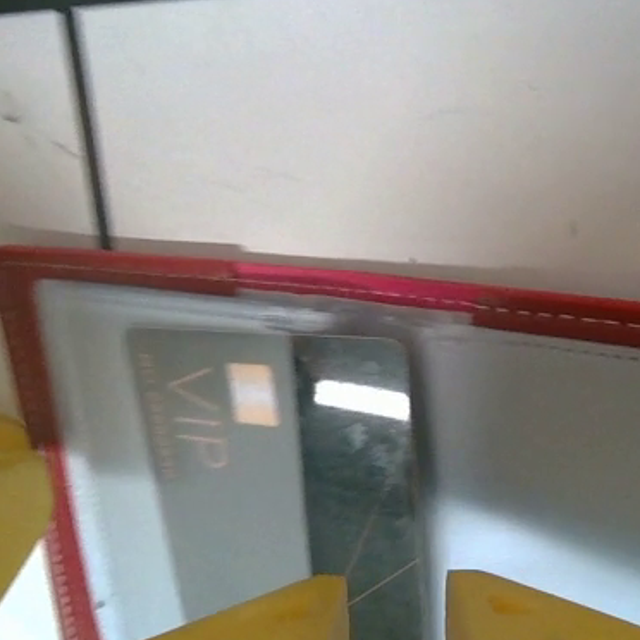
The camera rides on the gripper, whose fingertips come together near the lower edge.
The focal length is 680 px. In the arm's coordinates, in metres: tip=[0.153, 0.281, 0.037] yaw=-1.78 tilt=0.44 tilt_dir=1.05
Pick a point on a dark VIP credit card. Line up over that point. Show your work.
Dark VIP credit card: at (332, 458)
Where the gripper would land: (450, 525)
Gap right in the image ≈ -0.021 m
Gap up in the image ≈ 0.010 m
Image right, in the arm's axes = (cos(yaw), sin(yaw)) = (cos(-1.78), sin(-1.78)) = (-0.208, -0.978)
Image up, in the arm's axes = (-sin(yaw), cos(yaw)) = (0.978, -0.208)
Move = gap right · image right + gap up · image up = -0.021 · (-0.208, -0.978) + 0.010 · (0.978, -0.208) = (0.014, 0.018) m
Goal = tip + move = (0.153, 0.281) + (0.014, 0.018) = (0.167, 0.299) m
Distance to move = √(0.014² + 0.018²) = 0.023 m
Already lined up (within 0.02 m)? 0.023 ≥ 0.02, so no
